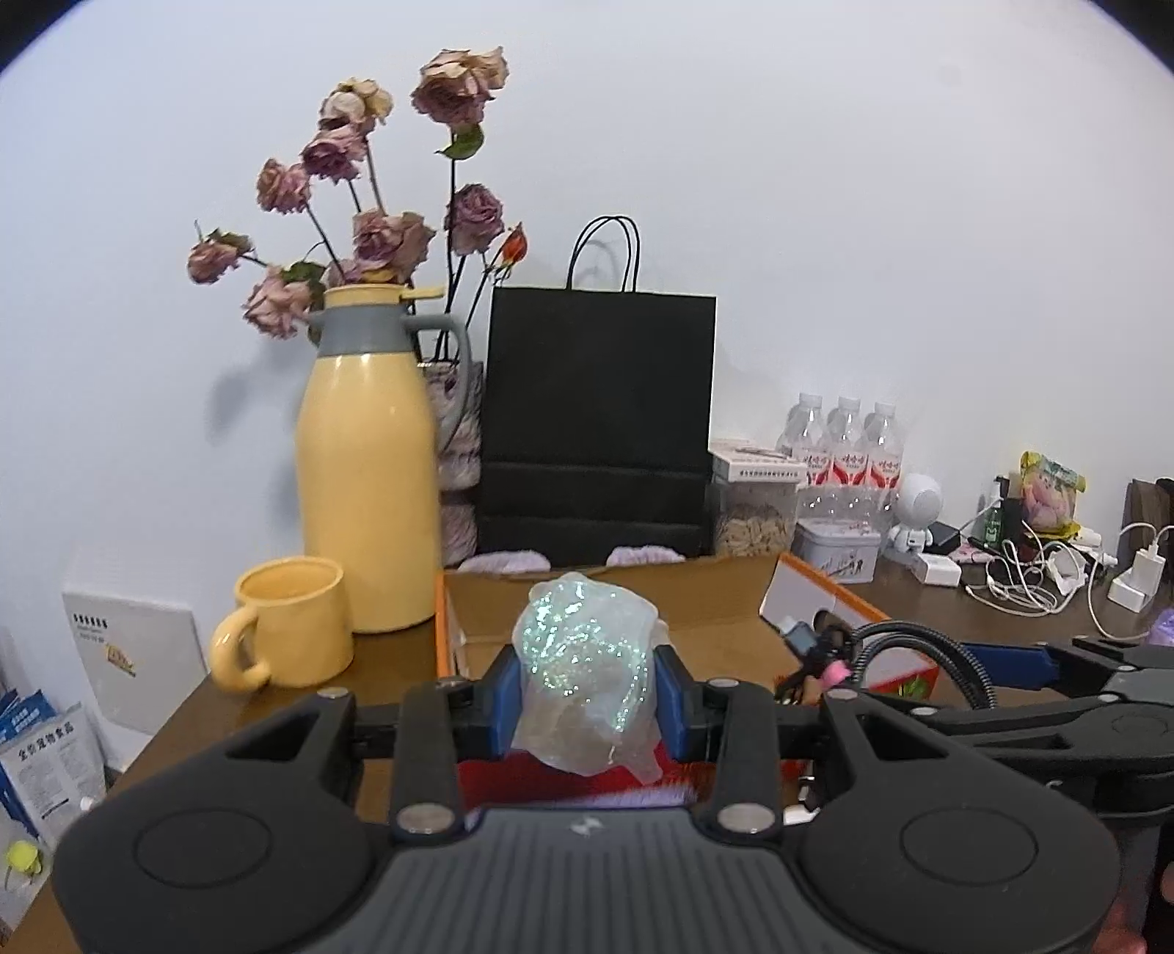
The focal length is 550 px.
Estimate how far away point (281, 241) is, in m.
0.606
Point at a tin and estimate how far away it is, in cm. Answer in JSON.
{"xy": [837, 551], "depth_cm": 62.2}
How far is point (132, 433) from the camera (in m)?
0.672
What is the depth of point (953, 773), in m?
0.060
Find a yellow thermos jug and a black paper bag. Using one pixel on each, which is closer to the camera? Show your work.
Yellow thermos jug: pixel (367, 470), depth: about 43.5 cm
Black paper bag: pixel (599, 419), depth: about 59.8 cm
Comparison: 43.5 < 59.8
Closer to the camera: yellow thermos jug
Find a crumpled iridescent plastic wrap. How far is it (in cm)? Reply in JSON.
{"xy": [588, 676], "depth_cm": 13.5}
